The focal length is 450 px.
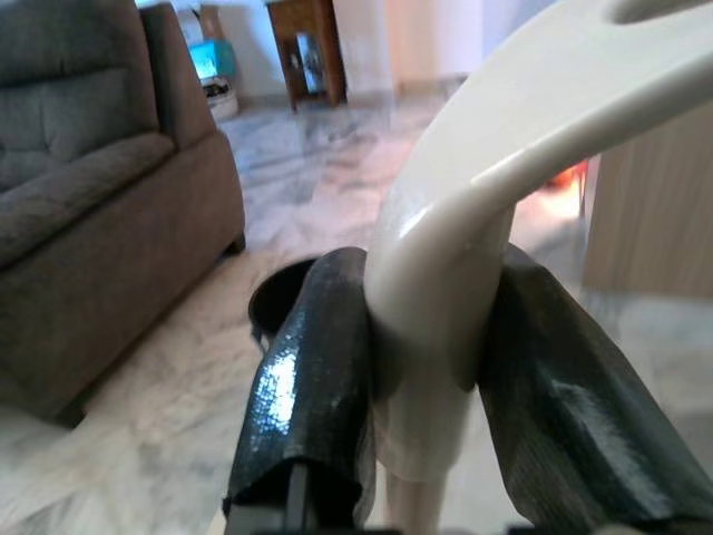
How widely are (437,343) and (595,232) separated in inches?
43.53

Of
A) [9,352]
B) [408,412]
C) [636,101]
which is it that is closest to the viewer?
[636,101]

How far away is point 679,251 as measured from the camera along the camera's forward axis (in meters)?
0.986

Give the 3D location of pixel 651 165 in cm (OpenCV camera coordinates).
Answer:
(59.4, -19.2, 90.9)

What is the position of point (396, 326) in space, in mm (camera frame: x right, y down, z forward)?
(6, 10, 68)

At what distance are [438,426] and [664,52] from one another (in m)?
0.073

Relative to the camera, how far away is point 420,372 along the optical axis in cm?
7.5

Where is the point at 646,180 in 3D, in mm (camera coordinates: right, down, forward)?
(597, -166, 926)

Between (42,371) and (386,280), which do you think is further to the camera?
(42,371)

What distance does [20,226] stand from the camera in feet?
2.965

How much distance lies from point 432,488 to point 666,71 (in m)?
0.103

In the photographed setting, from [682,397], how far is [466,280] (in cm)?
107.2

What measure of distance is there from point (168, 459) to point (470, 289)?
1131mm

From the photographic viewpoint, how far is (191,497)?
92.8 centimetres

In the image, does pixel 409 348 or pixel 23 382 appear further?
pixel 23 382

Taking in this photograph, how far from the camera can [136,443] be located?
106.0cm

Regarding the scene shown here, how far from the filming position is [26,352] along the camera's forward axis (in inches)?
37.00

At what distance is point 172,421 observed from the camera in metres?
1.091

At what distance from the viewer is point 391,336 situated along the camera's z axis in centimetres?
7.0

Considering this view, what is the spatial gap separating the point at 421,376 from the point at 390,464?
0.038 metres

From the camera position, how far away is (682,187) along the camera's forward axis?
0.912 metres

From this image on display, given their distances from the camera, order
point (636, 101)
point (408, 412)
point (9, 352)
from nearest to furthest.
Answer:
point (636, 101) < point (408, 412) < point (9, 352)

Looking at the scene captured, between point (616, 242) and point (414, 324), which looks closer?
point (414, 324)
